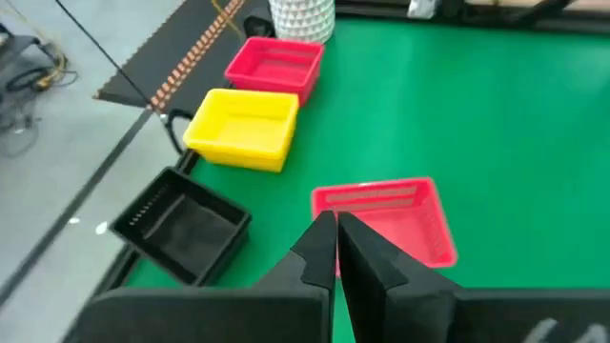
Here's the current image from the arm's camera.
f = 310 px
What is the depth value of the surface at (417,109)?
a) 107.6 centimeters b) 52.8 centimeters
b

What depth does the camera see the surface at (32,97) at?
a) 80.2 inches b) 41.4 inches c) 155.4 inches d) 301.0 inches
a

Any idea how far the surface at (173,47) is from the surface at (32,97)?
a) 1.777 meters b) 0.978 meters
b

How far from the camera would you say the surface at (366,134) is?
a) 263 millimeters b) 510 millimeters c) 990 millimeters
b

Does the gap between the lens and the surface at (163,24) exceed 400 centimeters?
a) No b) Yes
a

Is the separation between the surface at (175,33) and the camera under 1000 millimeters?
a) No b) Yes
a

